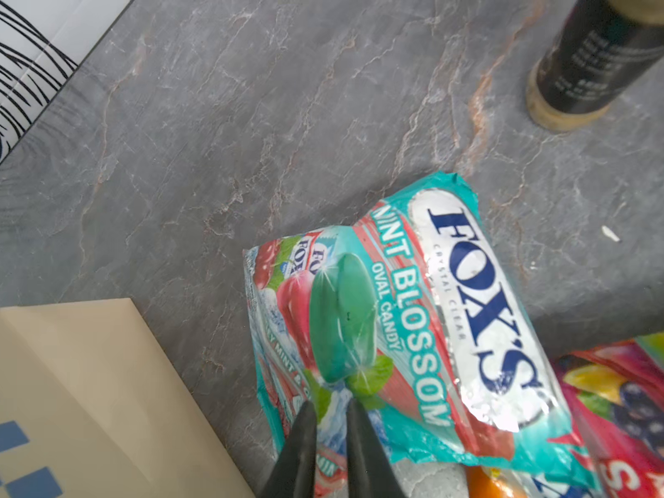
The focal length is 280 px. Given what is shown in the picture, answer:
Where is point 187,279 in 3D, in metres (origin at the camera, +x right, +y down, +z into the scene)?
(-0.108, 0.022, 0.208)

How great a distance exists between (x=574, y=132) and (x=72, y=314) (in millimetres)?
300

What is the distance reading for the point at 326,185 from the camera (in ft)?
0.60

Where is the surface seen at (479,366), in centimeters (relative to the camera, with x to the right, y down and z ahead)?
(5.6, 4.2, 10.5)

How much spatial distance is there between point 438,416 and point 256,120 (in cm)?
20.4

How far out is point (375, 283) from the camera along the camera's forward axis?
12.1 cm

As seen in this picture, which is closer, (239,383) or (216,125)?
(239,383)

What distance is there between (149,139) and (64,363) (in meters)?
0.17

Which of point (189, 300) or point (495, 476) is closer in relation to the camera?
point (495, 476)

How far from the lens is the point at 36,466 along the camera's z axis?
92 millimetres

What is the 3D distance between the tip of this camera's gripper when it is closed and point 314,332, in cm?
3.7

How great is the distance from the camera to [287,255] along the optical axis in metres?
0.15

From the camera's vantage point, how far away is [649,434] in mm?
93

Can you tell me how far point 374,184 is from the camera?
0.17 m

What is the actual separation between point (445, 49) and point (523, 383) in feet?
0.57

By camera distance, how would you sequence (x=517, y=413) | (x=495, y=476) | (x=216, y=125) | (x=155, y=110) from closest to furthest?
(x=517, y=413) → (x=495, y=476) → (x=216, y=125) → (x=155, y=110)

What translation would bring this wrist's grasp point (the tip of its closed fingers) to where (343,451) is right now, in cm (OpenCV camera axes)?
(0.5, 2.7, 2.2)

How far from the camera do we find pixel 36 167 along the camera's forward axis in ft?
0.92

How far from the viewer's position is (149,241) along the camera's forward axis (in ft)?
0.73

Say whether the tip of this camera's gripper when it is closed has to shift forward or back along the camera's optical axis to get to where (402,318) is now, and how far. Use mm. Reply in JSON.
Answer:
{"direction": "forward", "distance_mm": 23}

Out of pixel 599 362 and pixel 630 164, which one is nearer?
pixel 599 362

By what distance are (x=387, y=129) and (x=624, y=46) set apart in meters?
0.10

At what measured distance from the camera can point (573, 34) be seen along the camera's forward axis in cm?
10.8

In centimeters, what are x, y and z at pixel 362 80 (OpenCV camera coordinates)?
(2.0, -10.4, 18.5)

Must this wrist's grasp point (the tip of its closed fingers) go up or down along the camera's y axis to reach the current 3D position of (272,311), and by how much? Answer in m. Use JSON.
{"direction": "up", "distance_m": 0.022}

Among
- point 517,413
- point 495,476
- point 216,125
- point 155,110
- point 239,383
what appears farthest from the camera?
point 155,110

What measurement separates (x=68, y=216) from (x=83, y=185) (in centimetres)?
3.0
